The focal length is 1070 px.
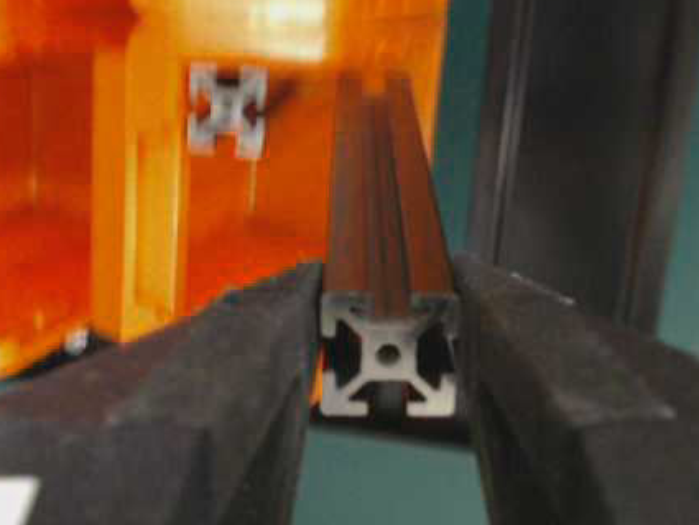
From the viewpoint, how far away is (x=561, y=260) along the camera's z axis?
432mm

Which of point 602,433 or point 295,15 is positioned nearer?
point 602,433

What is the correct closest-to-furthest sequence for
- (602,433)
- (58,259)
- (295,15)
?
(602,433) < (295,15) < (58,259)

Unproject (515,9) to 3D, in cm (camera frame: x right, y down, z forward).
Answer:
(6.4, -9.8, 41.3)

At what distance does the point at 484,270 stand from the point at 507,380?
0.030m

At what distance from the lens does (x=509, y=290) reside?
0.132 metres

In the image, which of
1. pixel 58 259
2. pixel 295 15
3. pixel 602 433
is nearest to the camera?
pixel 602 433

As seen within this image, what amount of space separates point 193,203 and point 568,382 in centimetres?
32.0

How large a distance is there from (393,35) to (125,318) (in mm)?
126

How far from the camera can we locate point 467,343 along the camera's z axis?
14.2 centimetres

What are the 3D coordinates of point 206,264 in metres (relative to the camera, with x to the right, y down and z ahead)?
(-0.052, 0.001, 0.391)

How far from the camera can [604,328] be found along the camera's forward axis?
0.115 m

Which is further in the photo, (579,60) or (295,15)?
(579,60)

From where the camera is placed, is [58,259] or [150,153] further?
[58,259]

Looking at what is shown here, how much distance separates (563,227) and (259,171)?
126 mm

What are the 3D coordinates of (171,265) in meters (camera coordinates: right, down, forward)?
(-0.048, 0.001, 0.293)

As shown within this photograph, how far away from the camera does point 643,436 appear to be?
0.084m

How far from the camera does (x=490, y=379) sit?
0.126 metres

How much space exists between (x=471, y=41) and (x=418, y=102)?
1.46 inches

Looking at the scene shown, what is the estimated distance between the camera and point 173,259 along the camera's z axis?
0.293m

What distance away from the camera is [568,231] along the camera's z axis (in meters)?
0.429

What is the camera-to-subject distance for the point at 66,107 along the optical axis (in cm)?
44.2
